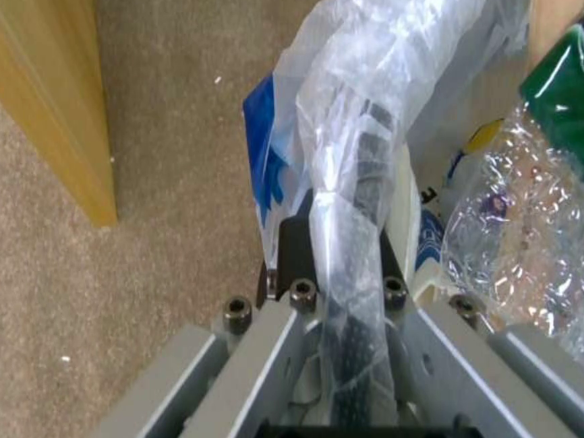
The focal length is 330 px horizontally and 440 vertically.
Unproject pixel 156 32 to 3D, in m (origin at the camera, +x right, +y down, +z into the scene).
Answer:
(-0.204, -0.212, 0.492)

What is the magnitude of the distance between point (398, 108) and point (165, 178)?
1.230ft

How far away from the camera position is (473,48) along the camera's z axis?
0.15m

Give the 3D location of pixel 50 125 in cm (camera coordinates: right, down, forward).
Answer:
(-19.0, -5.5, 25.5)

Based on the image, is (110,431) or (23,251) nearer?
(110,431)

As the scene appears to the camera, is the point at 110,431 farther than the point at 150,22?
No

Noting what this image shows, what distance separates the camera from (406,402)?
0.10m

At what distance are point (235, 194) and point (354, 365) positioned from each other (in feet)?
1.21

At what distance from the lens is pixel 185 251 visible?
41.0 cm

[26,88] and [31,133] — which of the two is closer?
[26,88]

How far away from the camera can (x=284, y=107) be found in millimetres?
151

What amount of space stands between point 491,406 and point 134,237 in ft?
1.34

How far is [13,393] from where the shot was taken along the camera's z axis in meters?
0.34

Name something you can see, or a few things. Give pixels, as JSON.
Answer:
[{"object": "clear plastic bottle", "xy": [552, 192]}]

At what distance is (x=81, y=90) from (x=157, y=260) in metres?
0.16

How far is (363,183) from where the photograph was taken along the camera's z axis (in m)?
0.11

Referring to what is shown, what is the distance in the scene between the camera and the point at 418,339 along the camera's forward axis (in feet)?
0.29

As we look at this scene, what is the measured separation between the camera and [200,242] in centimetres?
41.7
